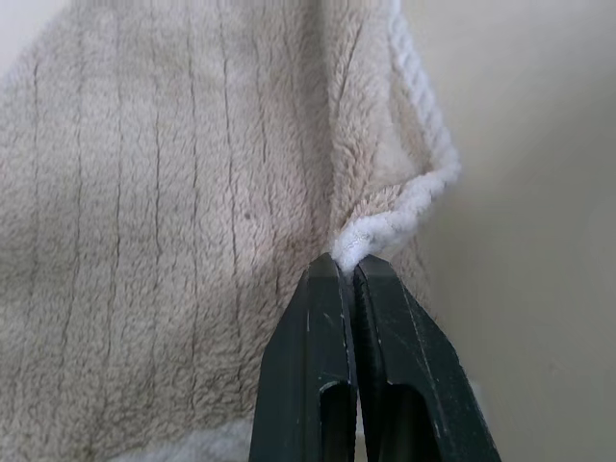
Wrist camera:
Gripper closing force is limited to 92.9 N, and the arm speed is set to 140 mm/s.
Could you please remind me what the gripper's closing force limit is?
The gripper's closing force limit is 92.9 N.
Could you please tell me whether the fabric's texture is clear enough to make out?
Yes, the fabric's ribbed, fuzzy texture is clear enough to make out.
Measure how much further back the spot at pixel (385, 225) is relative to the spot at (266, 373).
My estimate is 2.9 cm.
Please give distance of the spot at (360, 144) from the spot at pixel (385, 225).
roughly 2.5 cm
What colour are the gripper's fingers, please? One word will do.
Black
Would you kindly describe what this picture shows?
A black two-fingered gripper is pinching the pale edge of a soft, beige, ribbed cloth resting on a plain light surface.
